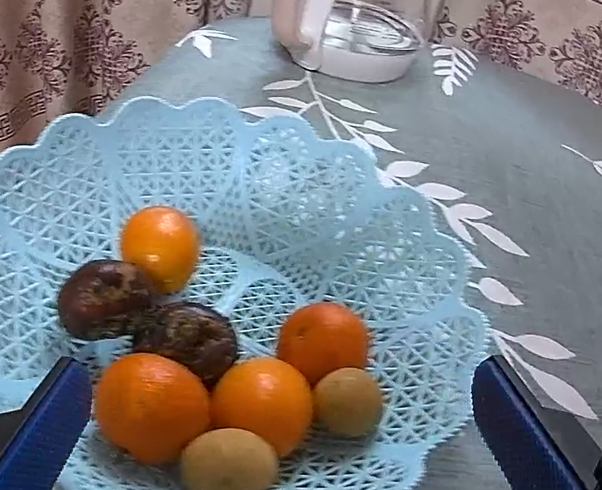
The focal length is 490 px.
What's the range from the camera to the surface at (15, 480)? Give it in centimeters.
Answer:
6.9 centimeters.
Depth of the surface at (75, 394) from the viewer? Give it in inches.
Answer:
3.9 inches.
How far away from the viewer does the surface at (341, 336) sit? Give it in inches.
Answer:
7.5 inches.
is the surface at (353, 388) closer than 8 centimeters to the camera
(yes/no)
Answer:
No.
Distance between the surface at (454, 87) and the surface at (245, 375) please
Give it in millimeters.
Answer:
421 millimeters.
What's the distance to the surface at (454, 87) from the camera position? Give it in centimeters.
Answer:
48.1 centimeters.
